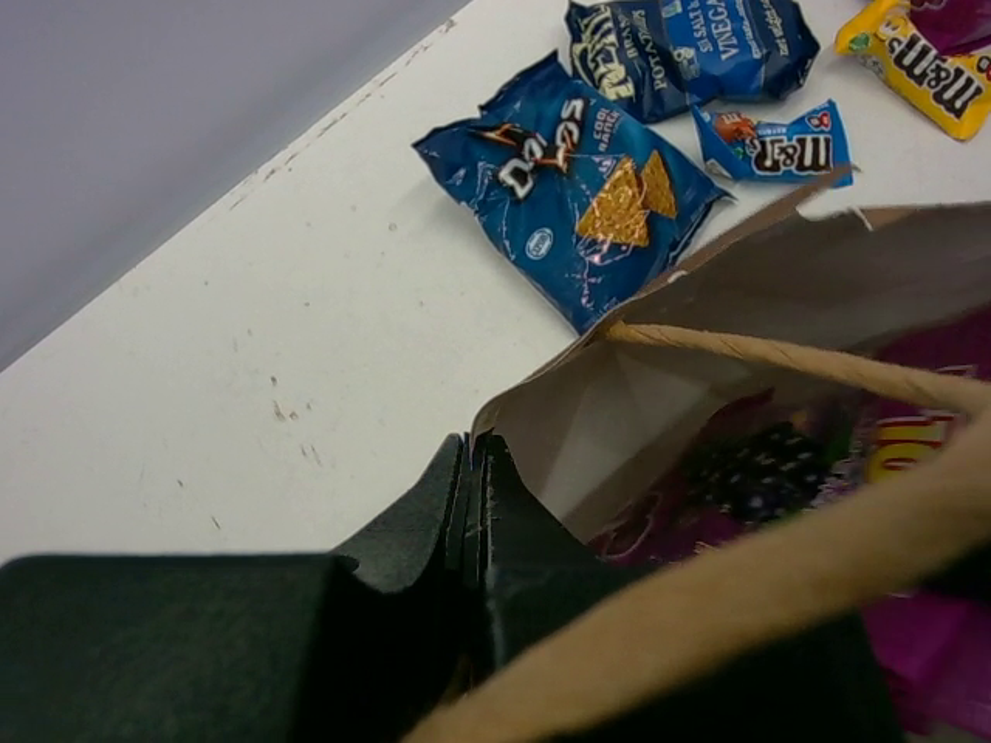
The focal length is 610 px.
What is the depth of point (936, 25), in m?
0.45
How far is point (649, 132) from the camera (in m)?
0.43
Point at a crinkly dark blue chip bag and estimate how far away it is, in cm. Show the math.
Location: (579, 194)
Edges: (498, 248), (631, 117)
Apparent size = √((631 − 498)² + (248 − 117)²) = 187 px
Real size ≈ 13.3 cm
Depth = focal length × real size ÷ apparent size = 610 × 13.3 ÷ 187 = 43.4 cm
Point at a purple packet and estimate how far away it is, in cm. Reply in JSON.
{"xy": [954, 27], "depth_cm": 44.8}
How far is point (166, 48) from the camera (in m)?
0.50
